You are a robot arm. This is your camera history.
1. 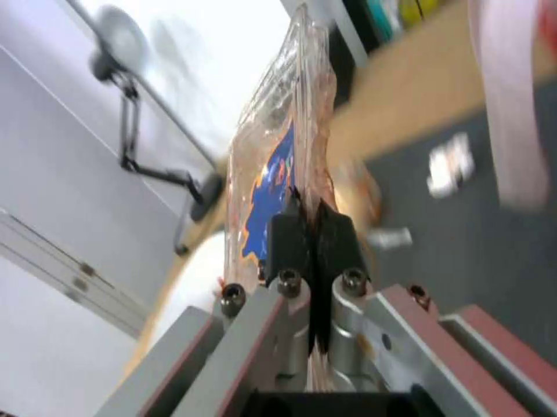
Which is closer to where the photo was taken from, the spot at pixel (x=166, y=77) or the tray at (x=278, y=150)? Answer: the tray at (x=278, y=150)
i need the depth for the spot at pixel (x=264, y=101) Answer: 17.3 centimeters
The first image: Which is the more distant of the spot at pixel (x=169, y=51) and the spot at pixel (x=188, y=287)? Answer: the spot at pixel (x=169, y=51)
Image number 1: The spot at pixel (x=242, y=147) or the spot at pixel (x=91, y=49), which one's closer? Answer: the spot at pixel (x=242, y=147)
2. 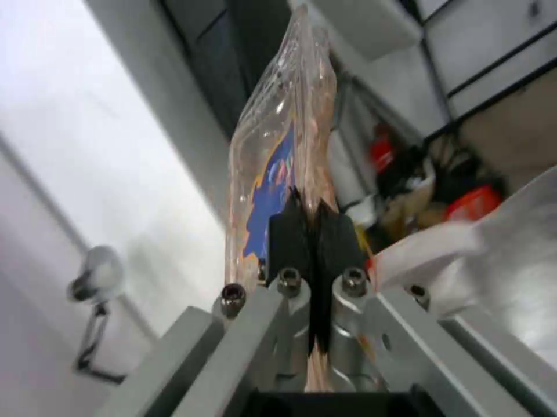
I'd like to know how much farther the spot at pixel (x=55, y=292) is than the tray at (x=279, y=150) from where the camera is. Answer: 105.2 centimeters
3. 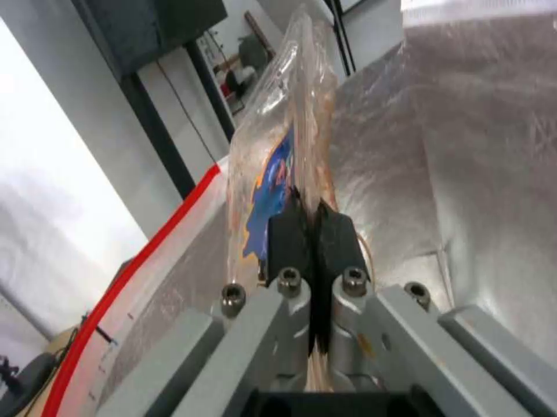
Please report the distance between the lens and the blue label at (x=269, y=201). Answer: 15.5 centimeters
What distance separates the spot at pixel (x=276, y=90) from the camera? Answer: 16.2 centimeters
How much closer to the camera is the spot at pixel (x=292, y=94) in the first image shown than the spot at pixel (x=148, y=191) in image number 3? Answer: 69.9 centimeters
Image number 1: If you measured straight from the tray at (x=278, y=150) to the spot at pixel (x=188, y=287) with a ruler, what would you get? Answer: 43.1 centimeters
